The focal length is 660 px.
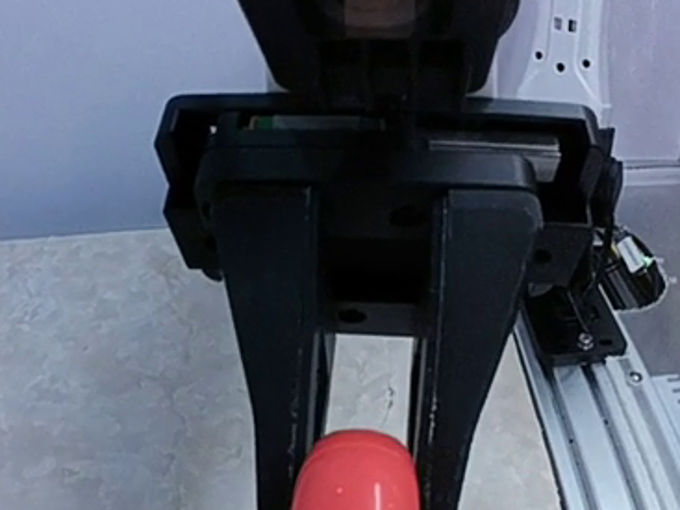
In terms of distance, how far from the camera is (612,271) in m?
0.53

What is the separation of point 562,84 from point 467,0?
364 millimetres

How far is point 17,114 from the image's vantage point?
661mm

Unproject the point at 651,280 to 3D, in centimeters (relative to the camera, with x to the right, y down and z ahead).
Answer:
(26.8, 2.1, 52.1)

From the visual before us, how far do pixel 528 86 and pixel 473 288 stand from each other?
34.0 centimetres

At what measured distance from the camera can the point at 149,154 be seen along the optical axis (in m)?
0.70

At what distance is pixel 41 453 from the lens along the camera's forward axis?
1.317 feet

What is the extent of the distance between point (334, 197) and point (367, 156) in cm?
1.1

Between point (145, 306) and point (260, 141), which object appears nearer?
point (260, 141)

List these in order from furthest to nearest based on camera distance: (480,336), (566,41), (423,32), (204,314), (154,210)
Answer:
(154,210) > (204,314) > (566,41) > (480,336) > (423,32)

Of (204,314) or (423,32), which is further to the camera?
(204,314)

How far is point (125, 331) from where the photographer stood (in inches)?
20.22

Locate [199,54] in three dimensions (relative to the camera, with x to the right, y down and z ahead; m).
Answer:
(-0.140, -0.206, 0.638)

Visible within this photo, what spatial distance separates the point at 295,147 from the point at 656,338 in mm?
424

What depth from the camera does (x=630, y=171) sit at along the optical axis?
0.69 meters

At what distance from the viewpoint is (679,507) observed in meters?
0.34

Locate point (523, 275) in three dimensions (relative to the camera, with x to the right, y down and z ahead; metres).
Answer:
(0.034, 0.004, 0.120)

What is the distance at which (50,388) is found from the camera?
1.501ft

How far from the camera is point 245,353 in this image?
0.12m

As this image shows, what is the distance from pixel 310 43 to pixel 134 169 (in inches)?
26.10

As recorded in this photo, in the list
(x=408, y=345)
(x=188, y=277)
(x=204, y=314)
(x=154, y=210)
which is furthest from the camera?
(x=154, y=210)
